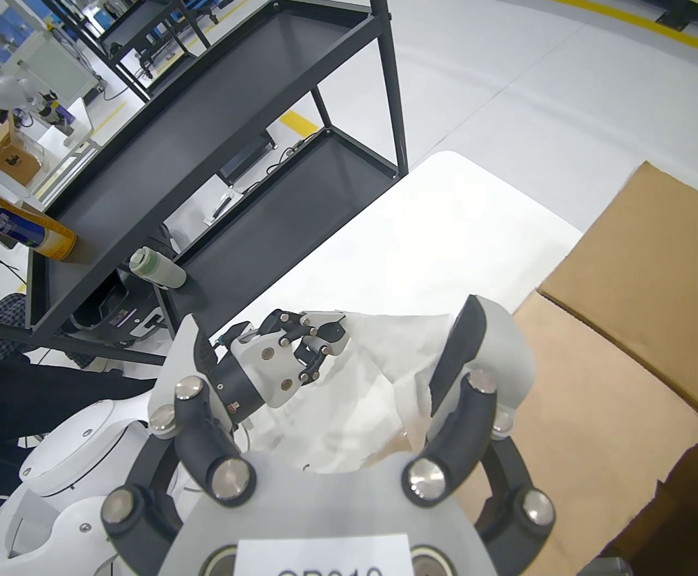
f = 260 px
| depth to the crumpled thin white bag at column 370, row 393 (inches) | 13.2 |
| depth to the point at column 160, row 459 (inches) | 2.9 |
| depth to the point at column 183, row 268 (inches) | 31.3 |
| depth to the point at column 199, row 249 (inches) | 31.6 |
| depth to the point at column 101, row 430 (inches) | 7.0 |
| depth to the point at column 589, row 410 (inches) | 5.8 |
